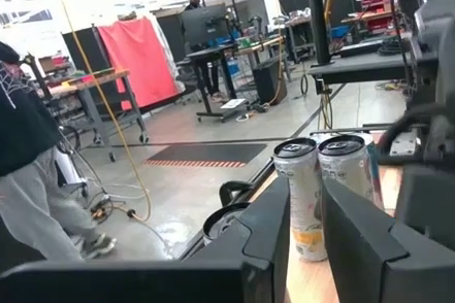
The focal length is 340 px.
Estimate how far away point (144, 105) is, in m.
5.327
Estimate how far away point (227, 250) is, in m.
0.061
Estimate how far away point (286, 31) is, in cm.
521.7
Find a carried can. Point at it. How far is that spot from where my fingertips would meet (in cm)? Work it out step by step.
Where the fingertips would meet: at (306, 192), depth: about 11.0 cm
Carried can: at (296, 152), depth: about 40.3 cm
Forward = object depth - fingertip depth = 40.3 - 11.0 = 29.3 cm
Right of the fingertips: about 1.5 cm
Down from the fingertips: about 0.3 cm
Straight-line distance = sqrt(forward^2 + right^2 + down^2) = sqrt(29.3^2 + 1.5^2 + 0.3^2) = 29.3 cm
